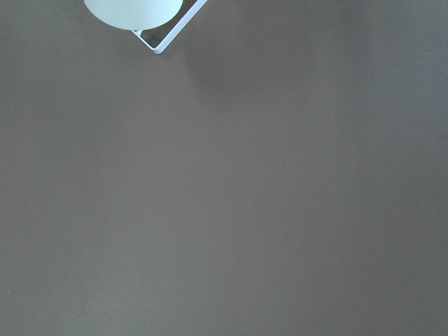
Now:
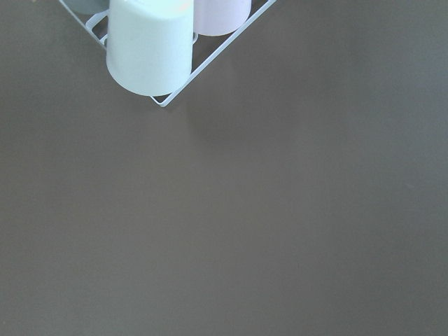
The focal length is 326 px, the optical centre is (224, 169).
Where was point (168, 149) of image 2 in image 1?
[167, 102]
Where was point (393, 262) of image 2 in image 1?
[430, 220]
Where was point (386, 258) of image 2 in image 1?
[420, 216]
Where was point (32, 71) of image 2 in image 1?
[13, 23]
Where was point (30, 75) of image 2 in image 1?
[11, 28]
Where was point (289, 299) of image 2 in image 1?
[309, 264]
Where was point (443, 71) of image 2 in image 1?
out of view
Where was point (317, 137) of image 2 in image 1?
[338, 79]
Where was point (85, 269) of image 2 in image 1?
[86, 237]
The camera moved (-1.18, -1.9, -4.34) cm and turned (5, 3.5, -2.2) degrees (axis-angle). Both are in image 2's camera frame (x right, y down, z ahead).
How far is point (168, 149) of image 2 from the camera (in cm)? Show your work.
Match in image 1: (167, 102)
Lens distortion: small
With the camera's turn undone = (167, 102) rotated by (-5, -3.5, 2.2) degrees = (149, 128)
Parallax in y = 128 - 149 = -21 px
Pixels from centre = 128 - 169 = -41 px
Depth = (focal length × move down - pixels from centre × move ahead) / parallax = (326 × (-1.9) - (-41) × (-4.34)) / (-21) = (-619.4 - 177.94) / (-21) = -797.34 / (-21) = 38.0 cm
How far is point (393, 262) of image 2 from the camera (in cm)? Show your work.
Match in image 1: (430, 220)
Lens distortion: small
With the camera's turn undone = (430, 220) rotated by (-5, -3.5, 2.2) degrees = (404, 255)
Parallax in x = 404 - 393 = 11 px
Pixels from centre = 404 - 224 = 180 px
Depth = (focal length × move right - pixels from centre × move ahead) / parallax = (326 × (-1.18) - 180 × (-4.34)) / 11 = (-384.68 - (-781.2)) / 11 = 396.52 / 11 = 36.0 cm
